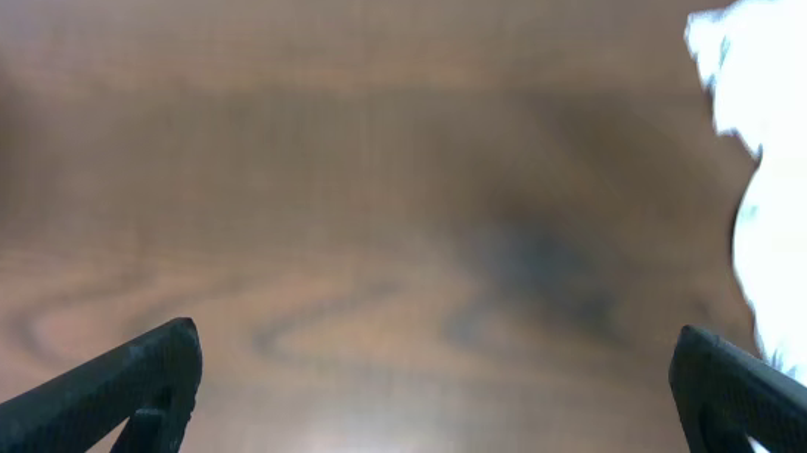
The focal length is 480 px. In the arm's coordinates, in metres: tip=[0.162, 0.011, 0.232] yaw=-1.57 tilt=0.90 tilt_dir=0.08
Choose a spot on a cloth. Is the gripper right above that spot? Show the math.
Cloth: at (803, 52)
Spot straight below the gripper: (473, 406)
Error right in the picture ≈ 0.254 m
Error up in the picture ≈ 0.241 m
Picture right, in the arm's axes = (cos(yaw), sin(yaw)) = (cos(-1.57), sin(-1.57)) = (0.001, -1.000)
Picture up, in the arm's axes = (-sin(yaw), cos(yaw)) = (1.000, 0.001)
Move = error right * picture right + error up * picture up = 0.254 * (0.001, -1.000) + 0.241 * (1.000, 0.001) = (0.241, -0.254) m
Goal = tip + move = (0.162, 0.011) + (0.241, -0.254) = (0.403, -0.243) m
Length of the move = sqrt(0.241^2 + (-0.254)^2) = 0.350 m
Lined up (within 0.02 m)? 0.350 >= 0.02, so no
